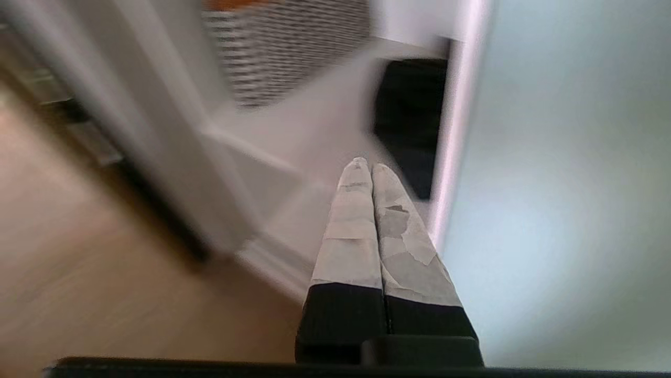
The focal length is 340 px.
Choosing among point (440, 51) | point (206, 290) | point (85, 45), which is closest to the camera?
point (85, 45)

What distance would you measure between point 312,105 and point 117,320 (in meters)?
0.902

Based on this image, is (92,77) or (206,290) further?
(206,290)

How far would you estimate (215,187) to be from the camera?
0.898 metres

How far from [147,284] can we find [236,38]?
869 mm

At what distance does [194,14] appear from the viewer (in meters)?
0.677

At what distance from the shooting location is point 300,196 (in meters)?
1.175

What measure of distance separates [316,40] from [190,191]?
1.554ft

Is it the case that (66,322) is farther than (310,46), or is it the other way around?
(66,322)

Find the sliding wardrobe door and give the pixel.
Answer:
[555,172]

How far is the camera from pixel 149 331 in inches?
39.70

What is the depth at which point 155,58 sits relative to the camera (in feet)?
2.137

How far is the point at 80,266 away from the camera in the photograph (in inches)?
45.33

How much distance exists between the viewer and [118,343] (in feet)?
3.251

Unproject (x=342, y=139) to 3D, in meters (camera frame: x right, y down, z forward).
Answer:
(0.014, -0.101, 0.681)

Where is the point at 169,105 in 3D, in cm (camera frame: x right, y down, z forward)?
(-35.7, -18.0, 72.1)

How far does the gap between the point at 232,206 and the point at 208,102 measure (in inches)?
12.33

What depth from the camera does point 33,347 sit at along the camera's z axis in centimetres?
101.0
